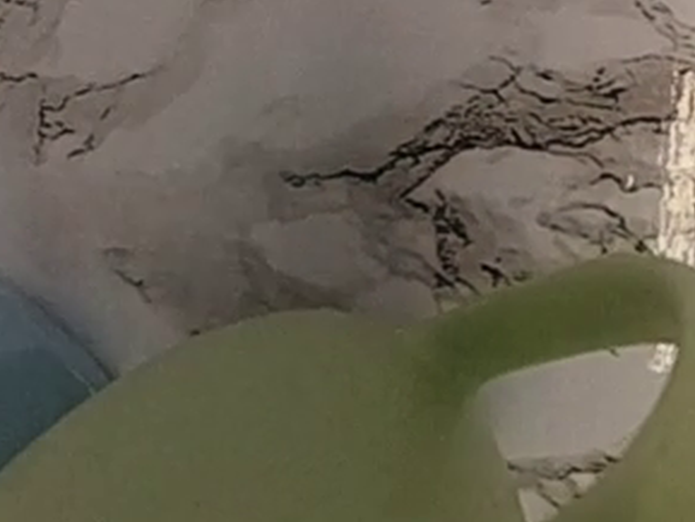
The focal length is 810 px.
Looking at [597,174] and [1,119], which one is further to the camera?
[1,119]

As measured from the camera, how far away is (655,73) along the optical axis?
14.5 cm

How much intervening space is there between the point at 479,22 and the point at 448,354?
6.8 centimetres

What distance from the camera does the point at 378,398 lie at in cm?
10.5

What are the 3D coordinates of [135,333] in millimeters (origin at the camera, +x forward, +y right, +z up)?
(172, -46, -15)

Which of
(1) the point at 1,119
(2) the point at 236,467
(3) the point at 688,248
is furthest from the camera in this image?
(1) the point at 1,119

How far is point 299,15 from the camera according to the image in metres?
0.162

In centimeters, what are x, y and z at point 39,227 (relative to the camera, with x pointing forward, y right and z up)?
(17.7, -7.0, 0.9)

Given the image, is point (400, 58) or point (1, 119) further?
point (1, 119)

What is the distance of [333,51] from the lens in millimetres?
160

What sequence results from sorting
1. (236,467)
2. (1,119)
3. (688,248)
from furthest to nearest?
(1,119) → (688,248) → (236,467)

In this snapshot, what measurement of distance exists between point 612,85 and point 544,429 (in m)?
0.068

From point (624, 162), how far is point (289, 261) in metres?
0.068

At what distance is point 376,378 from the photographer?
0.360 feet

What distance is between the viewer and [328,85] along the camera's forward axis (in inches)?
6.32

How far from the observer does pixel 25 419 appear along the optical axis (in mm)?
130

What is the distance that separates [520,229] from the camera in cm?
15.3

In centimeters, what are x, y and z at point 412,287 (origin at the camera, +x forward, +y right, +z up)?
(15.8, 1.3, -0.5)

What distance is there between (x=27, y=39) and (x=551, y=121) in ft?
0.393

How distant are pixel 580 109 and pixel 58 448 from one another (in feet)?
0.366

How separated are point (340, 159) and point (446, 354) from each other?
51 mm

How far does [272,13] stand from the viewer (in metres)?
0.163

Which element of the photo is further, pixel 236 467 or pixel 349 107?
pixel 349 107
